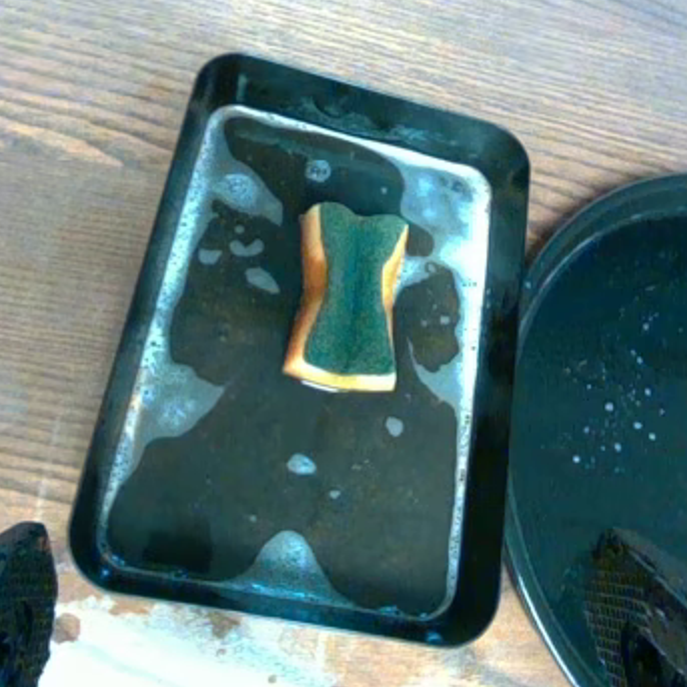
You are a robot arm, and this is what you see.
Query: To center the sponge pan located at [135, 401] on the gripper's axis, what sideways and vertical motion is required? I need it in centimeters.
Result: 8.9 left / 9.5 down
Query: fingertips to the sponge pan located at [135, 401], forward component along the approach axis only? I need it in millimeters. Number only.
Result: 192
